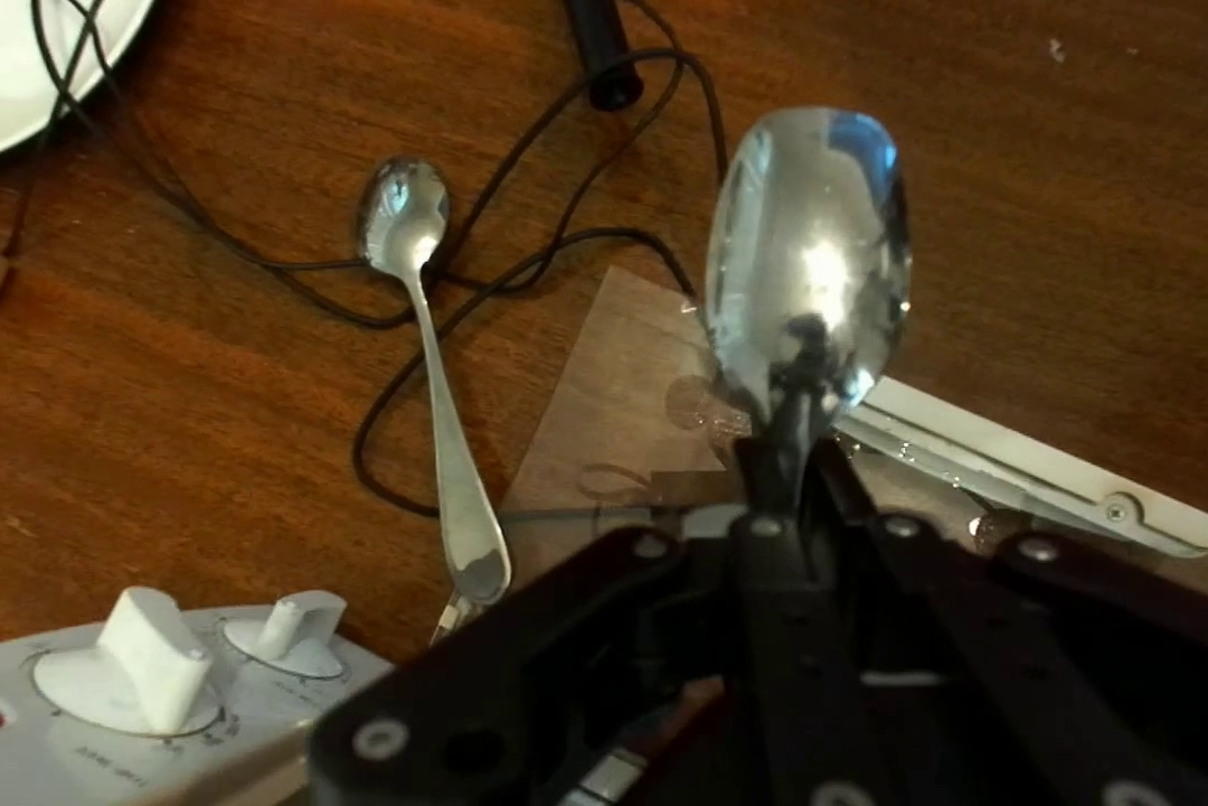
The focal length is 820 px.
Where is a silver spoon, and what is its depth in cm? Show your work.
Position in the image: (405, 197)
Edge pixels: (393, 159), (467, 599)
Apparent size = sqrt((467 - 393)^2 + (599 - 159)^2) = 446 px
True size: about 18.9 cm
Depth = focal length * true size / apparent size = 820 * 18.9 / 446 = 34.7 cm
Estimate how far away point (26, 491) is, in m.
0.347
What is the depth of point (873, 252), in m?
0.149
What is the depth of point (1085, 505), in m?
0.282
